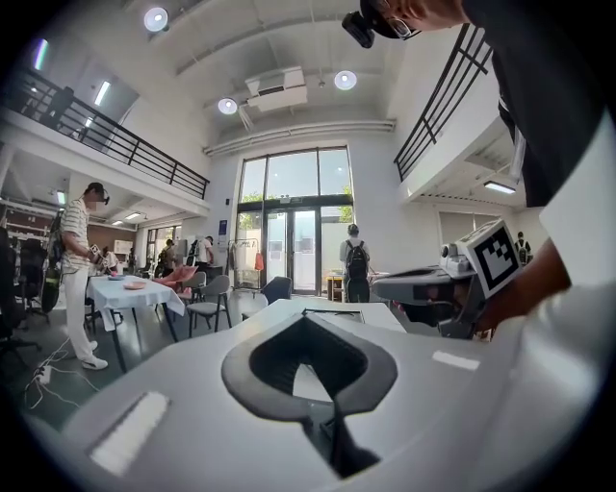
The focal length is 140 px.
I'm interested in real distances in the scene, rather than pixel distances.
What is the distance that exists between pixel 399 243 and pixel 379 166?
227.4cm

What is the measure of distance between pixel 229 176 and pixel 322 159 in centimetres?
310.3

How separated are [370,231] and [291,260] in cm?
226.1

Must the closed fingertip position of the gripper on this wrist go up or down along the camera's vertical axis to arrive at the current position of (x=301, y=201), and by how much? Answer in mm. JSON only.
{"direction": "up", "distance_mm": 1299}

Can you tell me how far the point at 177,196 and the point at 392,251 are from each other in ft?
19.185

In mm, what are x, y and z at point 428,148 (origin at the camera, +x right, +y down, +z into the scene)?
(2517, -1969, 2113)

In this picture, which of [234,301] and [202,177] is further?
[202,177]

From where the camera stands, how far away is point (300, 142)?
159.05 inches

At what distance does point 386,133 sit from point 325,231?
12.583 feet

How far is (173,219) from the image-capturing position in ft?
13.623

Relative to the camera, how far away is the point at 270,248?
4148 mm

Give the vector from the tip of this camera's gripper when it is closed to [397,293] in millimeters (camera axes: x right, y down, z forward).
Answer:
(106, 8, 47)

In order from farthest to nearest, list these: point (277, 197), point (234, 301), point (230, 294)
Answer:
point (277, 197) > point (230, 294) > point (234, 301)

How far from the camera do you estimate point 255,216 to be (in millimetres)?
4317

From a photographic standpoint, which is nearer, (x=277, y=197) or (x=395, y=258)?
(x=395, y=258)

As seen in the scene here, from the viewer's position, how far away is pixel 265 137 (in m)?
3.907

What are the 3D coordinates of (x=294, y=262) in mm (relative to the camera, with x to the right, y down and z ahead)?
(-318, 511, 4004)

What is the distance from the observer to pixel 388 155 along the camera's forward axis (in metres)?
3.635

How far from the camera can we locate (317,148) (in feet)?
13.844

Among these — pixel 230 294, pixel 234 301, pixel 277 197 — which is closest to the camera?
pixel 234 301

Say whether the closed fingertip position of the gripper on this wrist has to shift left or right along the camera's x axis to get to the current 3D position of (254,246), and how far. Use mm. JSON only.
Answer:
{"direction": "left", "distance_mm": 1476}

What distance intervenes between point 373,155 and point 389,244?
268.9cm

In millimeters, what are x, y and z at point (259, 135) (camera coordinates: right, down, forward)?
(-1454, -3443, 3863)

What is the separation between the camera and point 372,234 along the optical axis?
3552mm

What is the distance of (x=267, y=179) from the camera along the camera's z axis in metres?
4.409

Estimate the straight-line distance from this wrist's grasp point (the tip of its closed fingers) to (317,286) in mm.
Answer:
3872
